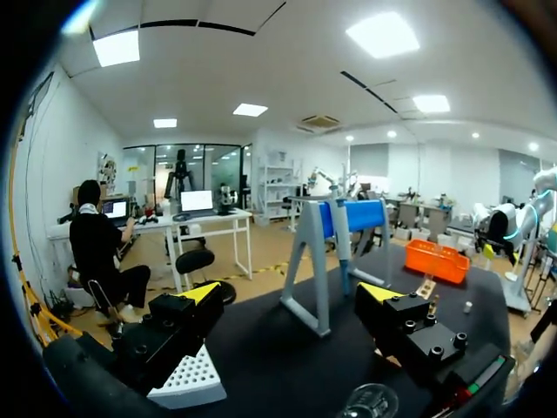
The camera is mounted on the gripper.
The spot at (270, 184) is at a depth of 4.7 meters.
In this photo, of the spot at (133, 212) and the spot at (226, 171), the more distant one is the spot at (226, 171).
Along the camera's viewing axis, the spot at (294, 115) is 3.7 meters out.
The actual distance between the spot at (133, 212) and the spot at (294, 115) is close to 4.6 meters.
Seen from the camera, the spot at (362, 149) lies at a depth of 5.8 meters.
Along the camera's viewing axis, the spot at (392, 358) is 0.2 meters out.
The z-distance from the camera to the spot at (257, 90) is 2.5 meters.
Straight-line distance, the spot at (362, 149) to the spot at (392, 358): 6.6 meters.
